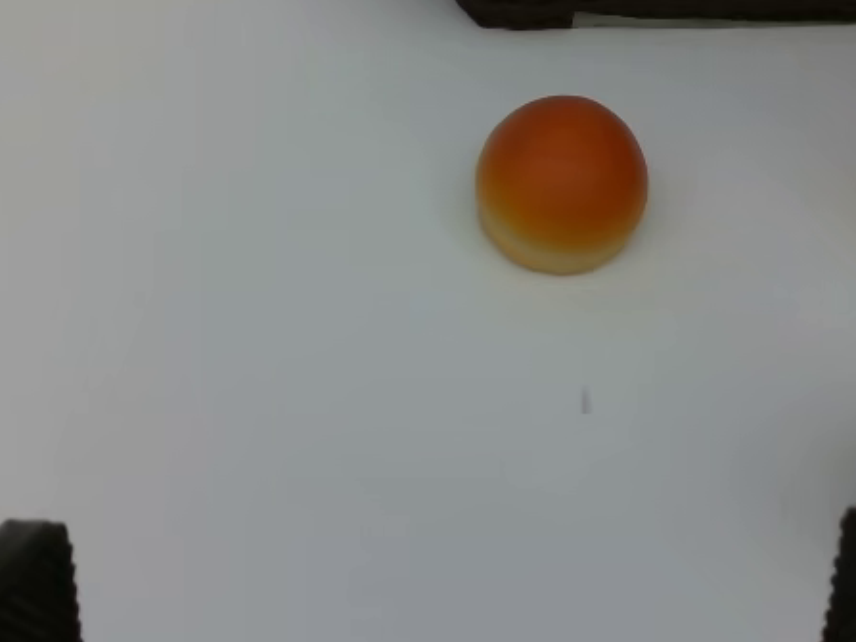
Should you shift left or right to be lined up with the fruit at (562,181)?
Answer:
right
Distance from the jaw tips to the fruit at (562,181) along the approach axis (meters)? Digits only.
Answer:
0.300
